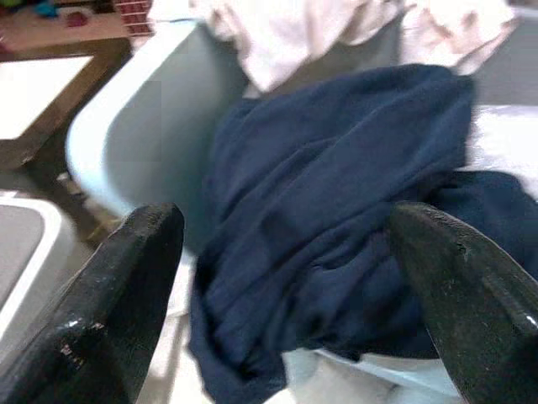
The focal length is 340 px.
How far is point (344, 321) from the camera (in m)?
0.148
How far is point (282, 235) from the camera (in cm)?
17.5
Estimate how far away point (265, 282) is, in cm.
17.3
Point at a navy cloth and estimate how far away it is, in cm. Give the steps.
Location: (313, 164)
Edges: (313, 87), (383, 353)
Apparent span = sqrt((383 - 313)^2 + (353 - 87)^2) = 275 px
Actual span: about 15.5 cm
Distance = focal length * actual span / apparent span = 340 * 15.5 / 275 = 19.2 cm
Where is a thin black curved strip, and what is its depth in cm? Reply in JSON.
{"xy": [87, 353], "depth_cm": 5.6}
